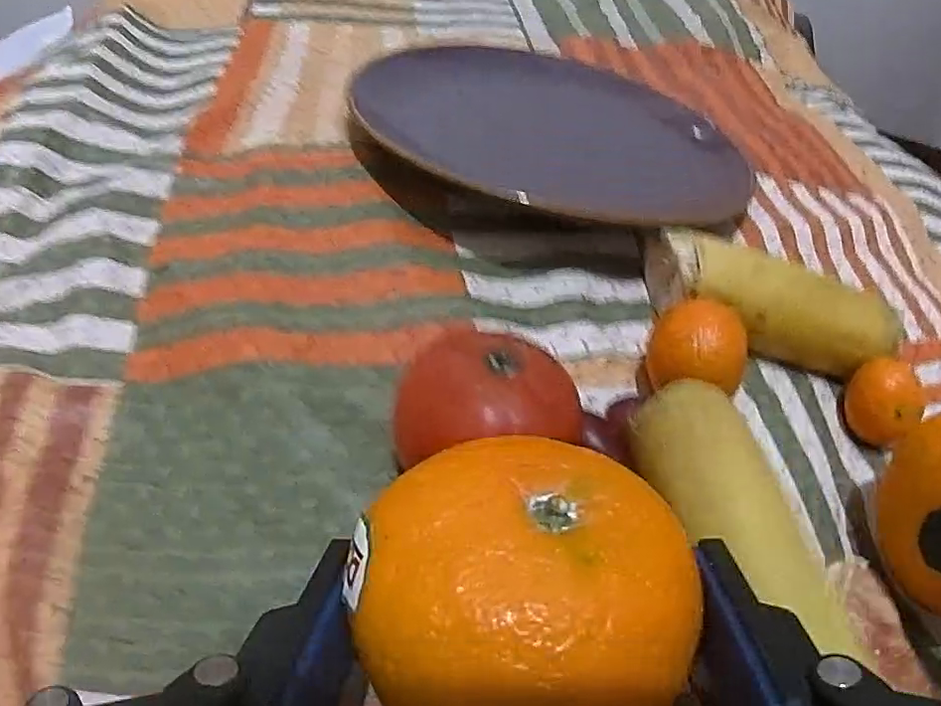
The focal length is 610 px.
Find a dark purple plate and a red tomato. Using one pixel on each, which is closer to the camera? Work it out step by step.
Dark purple plate: pixel (542, 132), depth ≈ 27.7 cm
Red tomato: pixel (470, 384), depth ≈ 14.1 cm
Comparison: 14.1 < 27.7
Closer to the camera: red tomato
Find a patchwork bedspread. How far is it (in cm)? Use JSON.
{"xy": [106, 321], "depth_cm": 17.0}
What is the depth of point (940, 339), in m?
0.264
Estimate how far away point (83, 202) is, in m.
0.190
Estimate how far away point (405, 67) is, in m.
0.271
